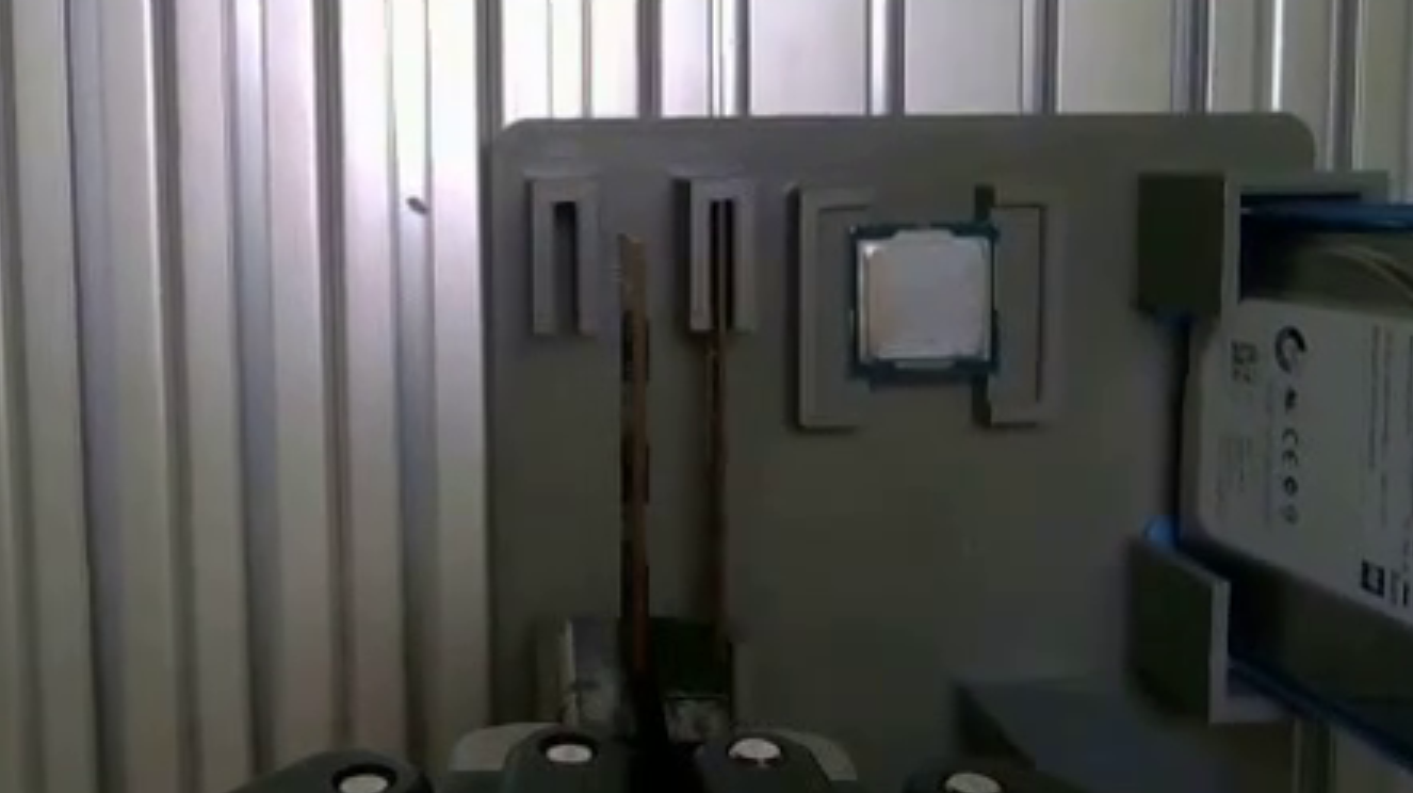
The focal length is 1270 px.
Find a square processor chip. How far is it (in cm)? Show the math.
Pixel: (922, 302)
Edge pixels: (923, 228), (923, 369)
Apparent size = 369 − 228 = 141 px
True size ≈ 3.4 cm
Depth = focal length × true size ÷ apparent size = 1270 × 3.4 ÷ 141 = 30.6 cm
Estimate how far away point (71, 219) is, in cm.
31.0
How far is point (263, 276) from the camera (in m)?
0.314
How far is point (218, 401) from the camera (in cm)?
31.4
